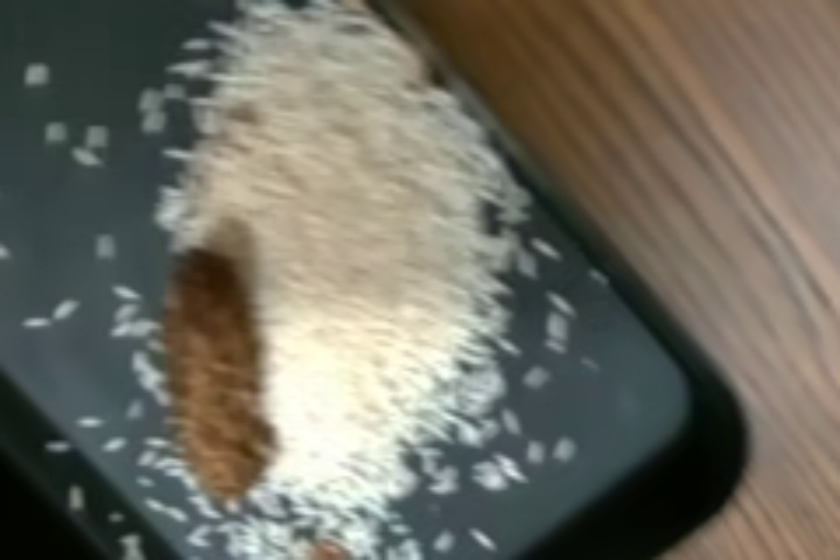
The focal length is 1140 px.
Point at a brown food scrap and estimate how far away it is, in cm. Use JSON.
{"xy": [215, 348], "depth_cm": 29.6}
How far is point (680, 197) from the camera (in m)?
0.291
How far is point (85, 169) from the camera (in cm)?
30.6
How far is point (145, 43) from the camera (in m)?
0.293
